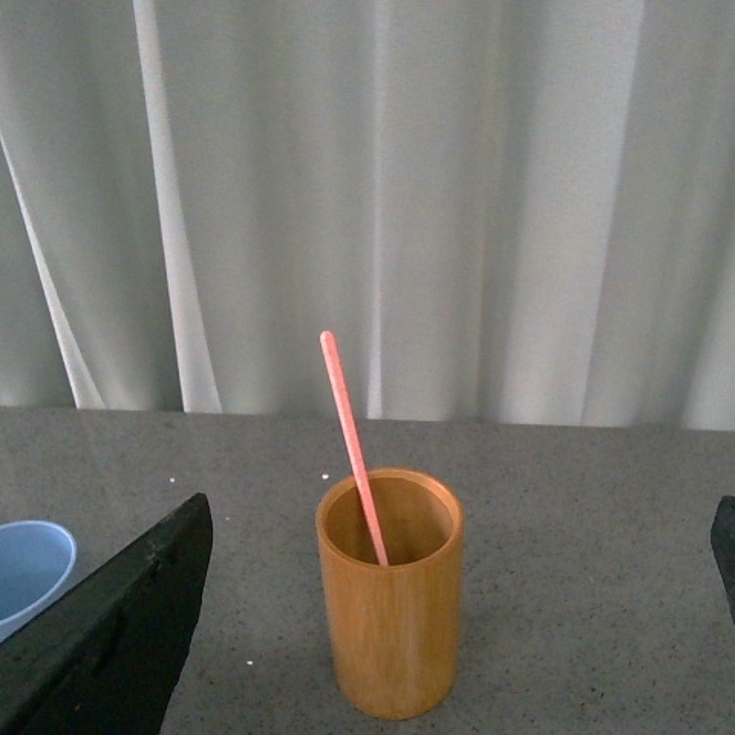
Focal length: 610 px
Right or left: which way to slide the gripper toward the blue cup?
A. left
B. right
Answer: A. left
Along the gripper's pointing direction, how far is the fingertip plane from the blue cup?
A. 87 mm
B. 184 mm
Answer: B. 184 mm
vertical distance from gripper axis to the blue cup (end-effector frame)?
A. up by 223 mm
B. down by 223 mm
Answer: B. down by 223 mm
